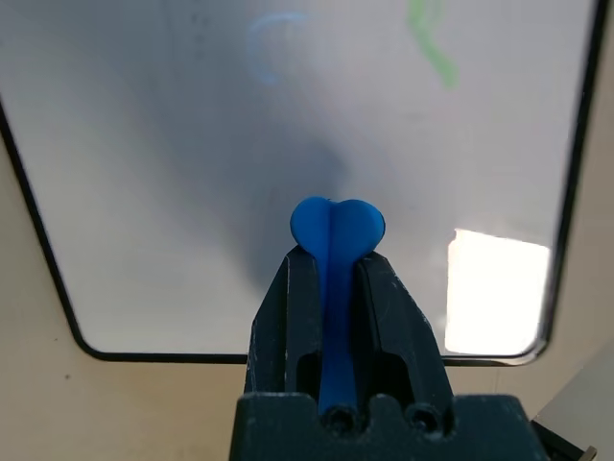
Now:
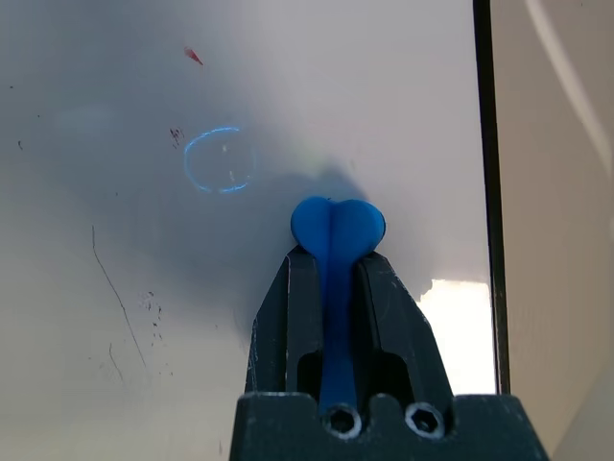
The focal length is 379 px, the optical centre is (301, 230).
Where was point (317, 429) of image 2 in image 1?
on the gripper
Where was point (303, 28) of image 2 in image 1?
out of view
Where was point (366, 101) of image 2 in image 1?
out of view
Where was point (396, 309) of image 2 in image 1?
on the gripper
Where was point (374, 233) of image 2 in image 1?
on the gripper
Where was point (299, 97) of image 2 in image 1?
out of view
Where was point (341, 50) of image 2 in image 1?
out of view
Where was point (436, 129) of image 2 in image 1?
out of view
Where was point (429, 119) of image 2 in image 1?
out of view
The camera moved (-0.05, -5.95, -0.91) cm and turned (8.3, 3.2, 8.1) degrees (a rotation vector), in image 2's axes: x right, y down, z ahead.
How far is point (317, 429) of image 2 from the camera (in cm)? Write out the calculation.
Same point in image 1: it moves with the camera, so can't triangulate
Estimated depth ≈ 5.7 cm
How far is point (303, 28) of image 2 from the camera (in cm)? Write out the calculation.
Same point in image 1: out of view, so can't triangulate
Estimated depth ≈ 12.9 cm
